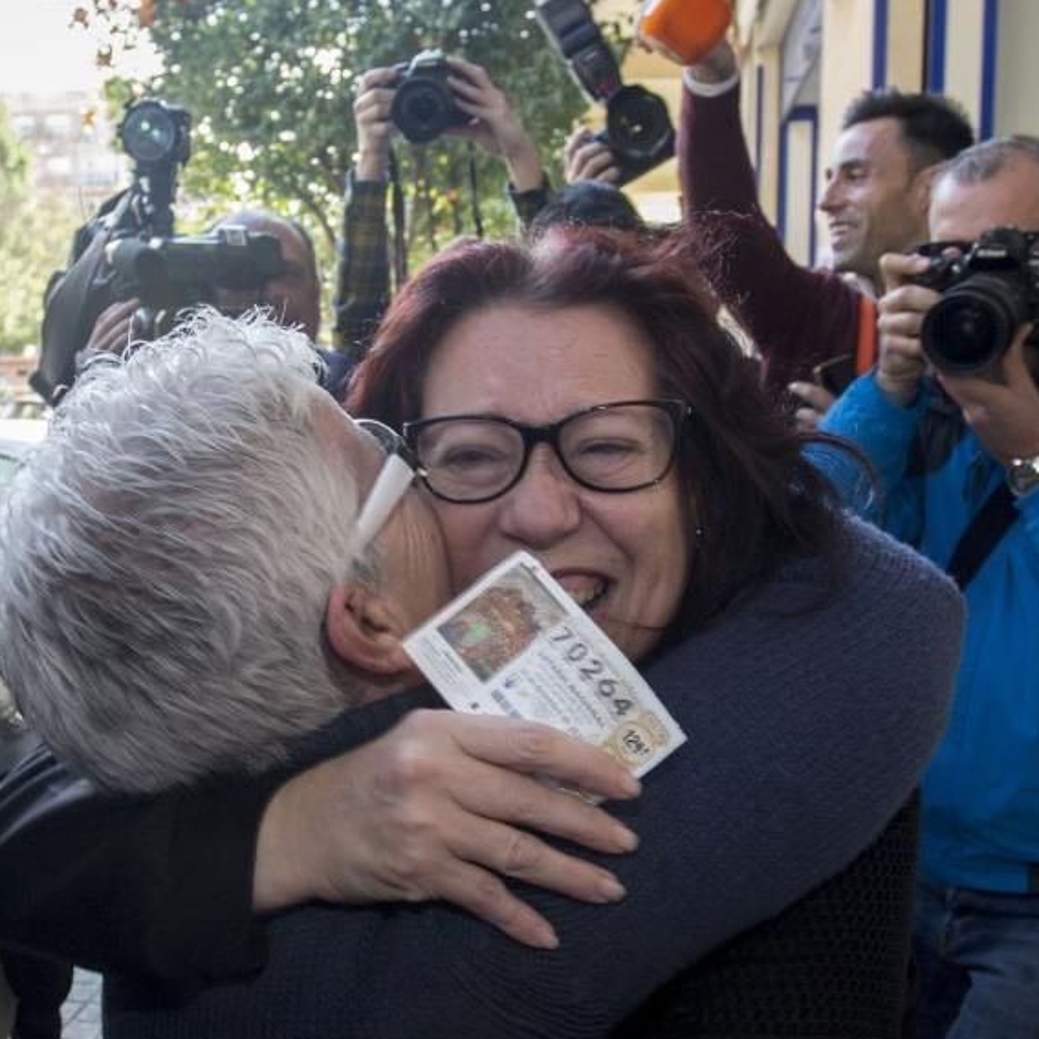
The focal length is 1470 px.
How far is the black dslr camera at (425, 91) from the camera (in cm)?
279.9
